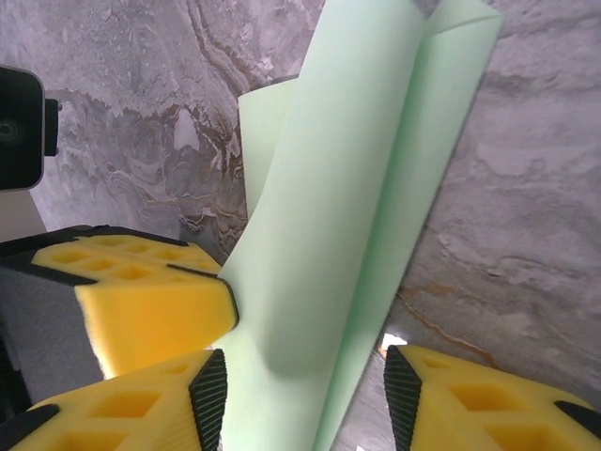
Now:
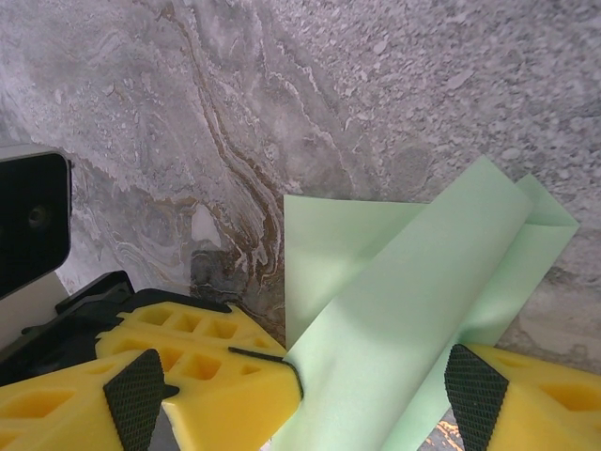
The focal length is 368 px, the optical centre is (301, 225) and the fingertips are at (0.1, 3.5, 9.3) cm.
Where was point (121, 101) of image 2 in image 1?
[117, 23]
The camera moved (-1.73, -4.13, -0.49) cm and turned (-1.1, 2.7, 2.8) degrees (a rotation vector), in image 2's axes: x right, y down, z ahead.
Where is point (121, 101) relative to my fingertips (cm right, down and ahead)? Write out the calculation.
Same point in image 1: (117, 23)
Lens distortion: small
Corrected for the turn = (117, 23) rotated by (1.1, -2.7, -2.8) degrees = (82, 18)
Parallax in y = 18 - 101 = -83 px
Pixels from centre = 18 - 225 = -207 px
Depth = (focal length * move down - pixels from centre * move ahead) / parallax = (368 * (-4.13) - (-207) * (-0.49)) / (-83) = (-1519.84 - 101.43) / (-83) = -1621.27 / (-83) = 19.5 cm
Right of the camera ≈ -9.7 cm
Down from the camera ≈ -6.6 cm
From the fingertips = (right, down, depth) - fingertips = (-9.7, -6.6, 19.5) - (0.1, 3.5, 9.3) = (-9.8, -10.1, 10.2) cm
If I closed now, would that point be between the fingertips? no
